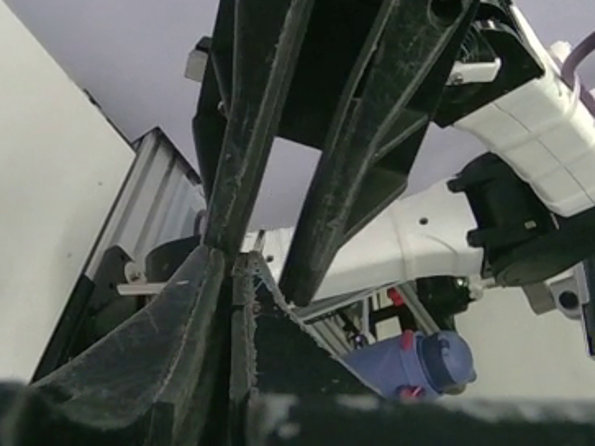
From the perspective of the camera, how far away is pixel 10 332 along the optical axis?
54.0 centimetres

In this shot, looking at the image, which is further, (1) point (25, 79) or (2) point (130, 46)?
(2) point (130, 46)

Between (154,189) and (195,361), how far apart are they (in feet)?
2.398

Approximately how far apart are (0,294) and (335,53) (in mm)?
428

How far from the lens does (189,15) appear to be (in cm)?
77.0

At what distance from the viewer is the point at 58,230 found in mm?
633

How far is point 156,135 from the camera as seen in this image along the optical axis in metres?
0.850

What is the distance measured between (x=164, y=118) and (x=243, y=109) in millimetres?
706

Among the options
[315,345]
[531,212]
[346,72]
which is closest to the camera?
[315,345]

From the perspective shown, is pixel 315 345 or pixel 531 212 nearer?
pixel 315 345

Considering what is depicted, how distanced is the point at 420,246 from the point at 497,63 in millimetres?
216

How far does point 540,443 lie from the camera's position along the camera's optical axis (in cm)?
3.4

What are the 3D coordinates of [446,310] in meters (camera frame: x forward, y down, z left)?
(1.583, 0.189, -0.323)

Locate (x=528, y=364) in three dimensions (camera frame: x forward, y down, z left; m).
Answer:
(2.819, 0.542, -0.886)

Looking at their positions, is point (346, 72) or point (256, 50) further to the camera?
point (346, 72)

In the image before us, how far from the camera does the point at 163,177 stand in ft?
2.709

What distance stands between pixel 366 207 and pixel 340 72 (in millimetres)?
46

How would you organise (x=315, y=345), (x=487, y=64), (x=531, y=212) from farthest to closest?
(x=531, y=212), (x=487, y=64), (x=315, y=345)

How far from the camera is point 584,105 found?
0.434 meters

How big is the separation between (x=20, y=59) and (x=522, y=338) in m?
2.515

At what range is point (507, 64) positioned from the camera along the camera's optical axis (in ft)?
1.151

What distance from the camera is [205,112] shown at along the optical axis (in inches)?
8.62

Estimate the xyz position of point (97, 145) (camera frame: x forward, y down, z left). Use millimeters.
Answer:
(737, -83, 212)
